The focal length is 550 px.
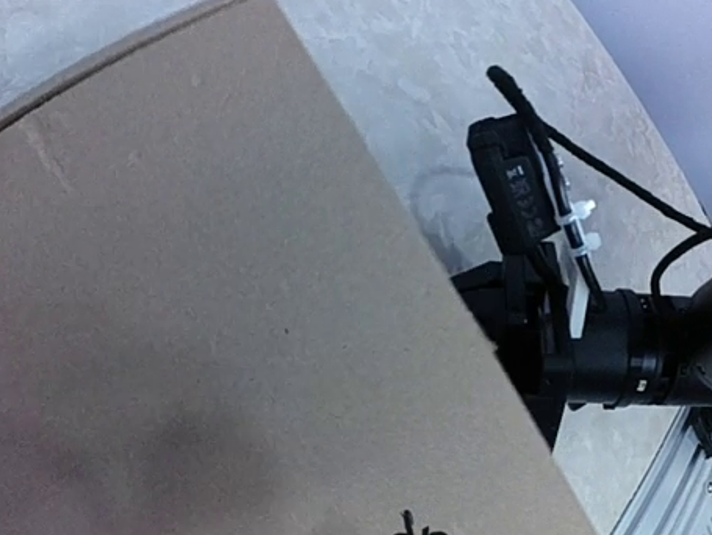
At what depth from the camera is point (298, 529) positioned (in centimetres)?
14.5

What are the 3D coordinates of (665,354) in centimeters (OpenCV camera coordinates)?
(13.7, 3.8, 21.6)

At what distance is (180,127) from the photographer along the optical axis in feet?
0.522

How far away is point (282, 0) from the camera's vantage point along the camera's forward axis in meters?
0.334

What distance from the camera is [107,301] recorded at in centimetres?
14.5

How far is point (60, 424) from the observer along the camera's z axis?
13.5cm

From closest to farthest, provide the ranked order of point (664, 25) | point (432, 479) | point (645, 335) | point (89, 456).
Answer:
1. point (89, 456)
2. point (432, 479)
3. point (645, 335)
4. point (664, 25)

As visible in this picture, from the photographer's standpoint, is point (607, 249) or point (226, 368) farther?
point (607, 249)

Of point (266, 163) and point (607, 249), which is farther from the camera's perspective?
point (607, 249)

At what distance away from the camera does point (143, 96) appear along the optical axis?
0.517 ft

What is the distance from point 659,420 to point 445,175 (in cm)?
26.0

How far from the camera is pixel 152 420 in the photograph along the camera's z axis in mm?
142

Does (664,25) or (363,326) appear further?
(664,25)

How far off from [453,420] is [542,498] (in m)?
0.042

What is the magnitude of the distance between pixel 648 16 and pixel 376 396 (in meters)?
0.606

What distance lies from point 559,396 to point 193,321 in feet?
0.485

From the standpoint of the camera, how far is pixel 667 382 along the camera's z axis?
0.220 metres

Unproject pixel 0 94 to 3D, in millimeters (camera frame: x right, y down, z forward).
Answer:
(-181, -87, 231)

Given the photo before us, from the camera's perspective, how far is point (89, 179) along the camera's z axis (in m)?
0.149

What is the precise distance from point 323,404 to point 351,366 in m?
0.014

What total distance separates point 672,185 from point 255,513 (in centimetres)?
53.5

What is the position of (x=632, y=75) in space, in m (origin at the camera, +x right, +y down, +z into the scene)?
(0.334, -0.238, 0.590)

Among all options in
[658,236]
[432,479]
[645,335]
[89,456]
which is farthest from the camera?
[658,236]
